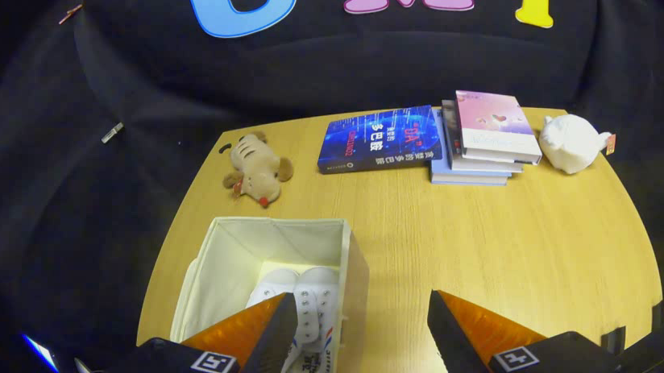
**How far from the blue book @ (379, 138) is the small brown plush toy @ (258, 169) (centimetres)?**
27.9 centimetres

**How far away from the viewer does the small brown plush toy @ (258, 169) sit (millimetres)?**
554 millimetres

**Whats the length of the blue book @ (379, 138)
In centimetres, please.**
27.2 centimetres

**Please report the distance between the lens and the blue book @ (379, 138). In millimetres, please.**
564 millimetres

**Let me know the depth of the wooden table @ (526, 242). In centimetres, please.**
40.3 centimetres

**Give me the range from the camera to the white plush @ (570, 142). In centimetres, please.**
42.3 centimetres

